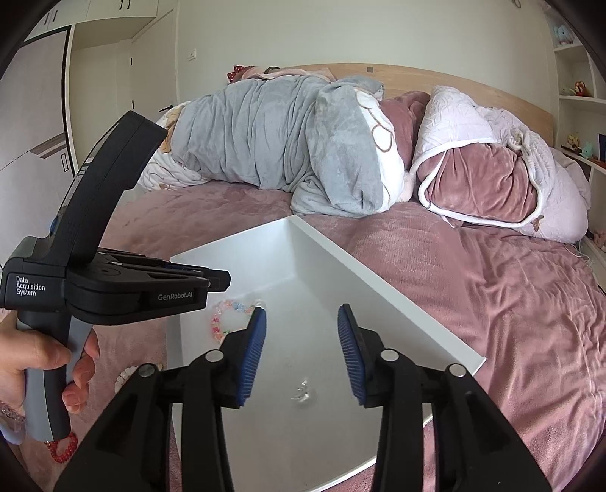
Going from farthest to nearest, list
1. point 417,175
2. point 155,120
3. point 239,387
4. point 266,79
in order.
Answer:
point 155,120, point 266,79, point 417,175, point 239,387

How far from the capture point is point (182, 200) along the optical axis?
71.6 cm

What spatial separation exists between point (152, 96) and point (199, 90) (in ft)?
2.355

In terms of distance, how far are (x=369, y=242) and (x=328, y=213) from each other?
0.180 m

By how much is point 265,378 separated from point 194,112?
35.47 inches

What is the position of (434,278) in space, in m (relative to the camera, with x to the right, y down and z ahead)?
(0.210, 0.043, 0.327)

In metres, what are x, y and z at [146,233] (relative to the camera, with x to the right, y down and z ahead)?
(-0.437, -0.051, 0.544)

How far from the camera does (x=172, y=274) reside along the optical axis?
0.387 feet

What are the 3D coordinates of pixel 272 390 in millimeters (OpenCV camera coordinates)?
(-32, 145, 211)

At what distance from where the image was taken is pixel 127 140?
0.250 ft

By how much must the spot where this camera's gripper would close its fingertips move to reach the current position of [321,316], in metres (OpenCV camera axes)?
(0.023, 0.046, 0.159)

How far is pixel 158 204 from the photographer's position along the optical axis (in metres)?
0.700

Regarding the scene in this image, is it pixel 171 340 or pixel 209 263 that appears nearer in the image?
pixel 171 340

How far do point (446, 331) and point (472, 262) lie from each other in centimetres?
39.8

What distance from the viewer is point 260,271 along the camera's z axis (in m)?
0.340

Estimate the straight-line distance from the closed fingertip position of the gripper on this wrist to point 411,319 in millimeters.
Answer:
75

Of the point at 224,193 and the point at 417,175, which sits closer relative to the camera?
the point at 417,175

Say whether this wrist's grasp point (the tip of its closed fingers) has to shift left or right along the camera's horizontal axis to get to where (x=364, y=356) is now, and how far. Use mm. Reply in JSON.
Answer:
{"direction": "right", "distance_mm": 21}

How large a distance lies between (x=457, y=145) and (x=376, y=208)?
1.012 feet

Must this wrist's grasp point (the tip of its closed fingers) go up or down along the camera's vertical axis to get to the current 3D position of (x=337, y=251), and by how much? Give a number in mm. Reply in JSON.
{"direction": "up", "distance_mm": 37}

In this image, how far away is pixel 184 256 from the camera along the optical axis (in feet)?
0.897

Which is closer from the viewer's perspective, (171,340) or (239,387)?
(239,387)

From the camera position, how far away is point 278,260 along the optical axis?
344mm

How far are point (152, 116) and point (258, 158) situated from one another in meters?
1.831

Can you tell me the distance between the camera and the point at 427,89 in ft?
2.517

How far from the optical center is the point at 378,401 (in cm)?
5.8

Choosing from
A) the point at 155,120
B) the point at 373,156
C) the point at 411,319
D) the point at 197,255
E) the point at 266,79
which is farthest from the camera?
the point at 155,120
